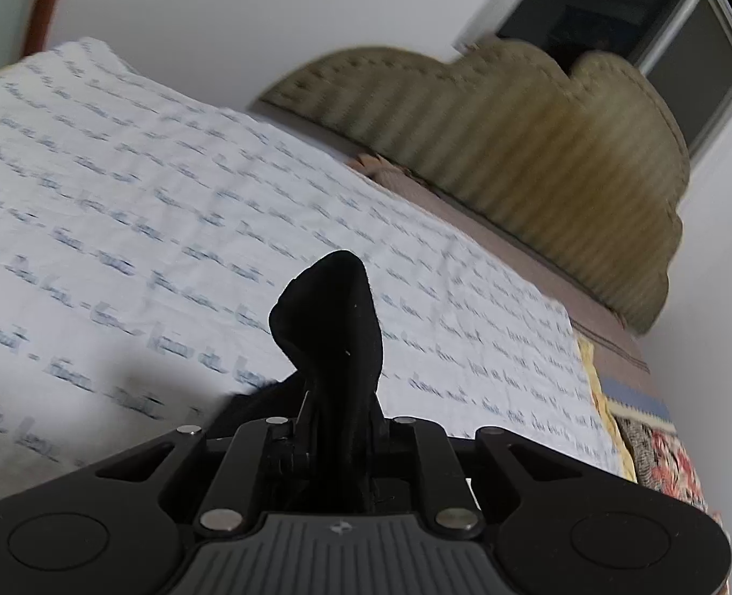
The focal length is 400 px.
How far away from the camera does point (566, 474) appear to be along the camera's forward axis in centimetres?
7.5

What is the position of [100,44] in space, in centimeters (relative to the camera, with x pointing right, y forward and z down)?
(-48.6, 51.6, -48.1)

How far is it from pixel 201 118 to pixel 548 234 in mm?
1209

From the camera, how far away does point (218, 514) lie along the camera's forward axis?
0.193 feet

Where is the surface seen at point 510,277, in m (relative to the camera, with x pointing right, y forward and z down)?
(0.336, 0.891, -0.047)

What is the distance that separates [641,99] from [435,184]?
31.97 inches

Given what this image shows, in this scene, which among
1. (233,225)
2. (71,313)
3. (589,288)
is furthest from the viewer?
(589,288)

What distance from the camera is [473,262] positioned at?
31.57 inches

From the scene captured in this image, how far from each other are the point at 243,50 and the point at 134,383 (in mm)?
957

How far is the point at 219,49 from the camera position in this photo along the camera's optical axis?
0.87 metres

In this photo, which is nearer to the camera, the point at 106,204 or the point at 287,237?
the point at 106,204

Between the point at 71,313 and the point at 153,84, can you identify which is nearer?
the point at 71,313

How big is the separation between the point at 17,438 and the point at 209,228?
31.6 centimetres

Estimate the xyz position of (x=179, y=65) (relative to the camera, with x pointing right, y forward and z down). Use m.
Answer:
(-0.500, 0.882, -0.642)

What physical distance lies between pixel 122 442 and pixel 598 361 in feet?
4.06

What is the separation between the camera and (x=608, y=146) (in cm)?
110.3

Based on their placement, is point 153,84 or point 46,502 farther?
point 153,84

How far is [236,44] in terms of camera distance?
867 mm

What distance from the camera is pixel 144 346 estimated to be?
0.30 metres

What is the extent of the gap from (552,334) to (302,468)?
2.900ft

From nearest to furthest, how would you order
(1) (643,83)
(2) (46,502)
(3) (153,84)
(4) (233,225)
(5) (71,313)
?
(2) (46,502)
(5) (71,313)
(4) (233,225)
(3) (153,84)
(1) (643,83)

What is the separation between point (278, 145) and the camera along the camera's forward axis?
25.65 inches

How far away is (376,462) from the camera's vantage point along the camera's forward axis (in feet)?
0.32
